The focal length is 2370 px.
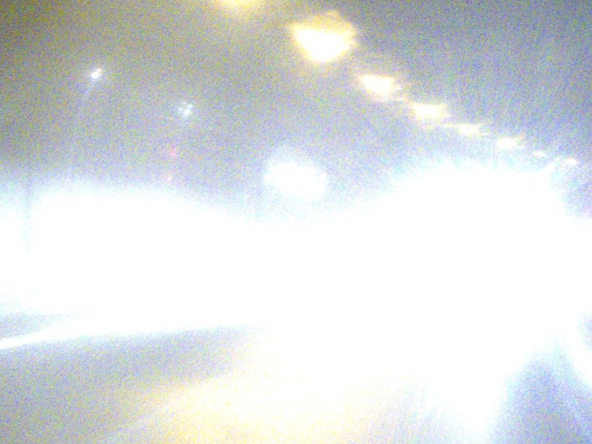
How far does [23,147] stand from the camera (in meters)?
36.8

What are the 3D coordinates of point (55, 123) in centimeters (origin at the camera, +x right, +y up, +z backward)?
(-402, 163, -3991)

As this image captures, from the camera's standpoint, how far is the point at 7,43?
35485 mm

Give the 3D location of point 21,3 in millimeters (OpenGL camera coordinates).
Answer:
(-3839, 3043, -33552)

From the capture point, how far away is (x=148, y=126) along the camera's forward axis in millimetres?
48376

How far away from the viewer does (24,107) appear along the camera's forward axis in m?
38.0

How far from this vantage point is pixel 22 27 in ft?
117

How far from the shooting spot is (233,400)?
72.2ft

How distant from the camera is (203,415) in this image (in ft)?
65.6

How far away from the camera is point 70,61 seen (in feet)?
130

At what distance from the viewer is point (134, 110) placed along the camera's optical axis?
46191mm

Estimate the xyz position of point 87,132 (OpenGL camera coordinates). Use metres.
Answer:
(-3.73, 1.59, -42.71)
